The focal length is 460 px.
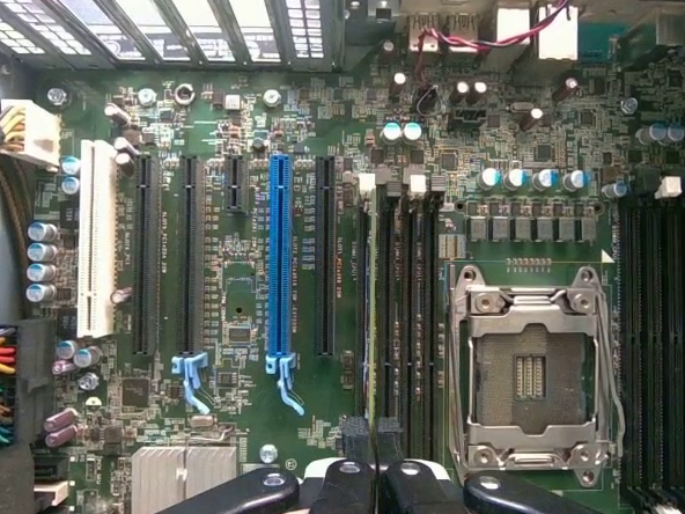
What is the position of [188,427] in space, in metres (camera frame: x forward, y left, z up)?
(0.210, 0.072, -0.079)

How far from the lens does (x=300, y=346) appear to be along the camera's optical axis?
212mm

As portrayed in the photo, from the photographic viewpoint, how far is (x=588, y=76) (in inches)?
8.65

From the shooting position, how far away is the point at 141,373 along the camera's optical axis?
0.21m

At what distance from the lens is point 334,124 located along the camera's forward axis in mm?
217

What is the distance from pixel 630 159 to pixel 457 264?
0.10 meters

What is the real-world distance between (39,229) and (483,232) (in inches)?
7.96

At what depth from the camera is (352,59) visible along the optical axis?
21.8 cm

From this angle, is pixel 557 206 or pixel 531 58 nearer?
pixel 531 58

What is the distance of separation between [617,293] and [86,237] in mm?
247

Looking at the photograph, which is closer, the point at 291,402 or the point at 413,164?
the point at 291,402

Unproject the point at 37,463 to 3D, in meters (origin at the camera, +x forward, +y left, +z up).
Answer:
(0.202, 0.137, -0.093)

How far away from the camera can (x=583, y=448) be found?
0.679 feet

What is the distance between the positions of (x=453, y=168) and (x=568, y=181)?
0.05m

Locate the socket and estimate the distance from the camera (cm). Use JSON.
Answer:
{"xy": [531, 372], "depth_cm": 21.1}

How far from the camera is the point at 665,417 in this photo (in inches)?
8.31

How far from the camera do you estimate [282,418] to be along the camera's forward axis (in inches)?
8.31

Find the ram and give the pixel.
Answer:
(374, 280)
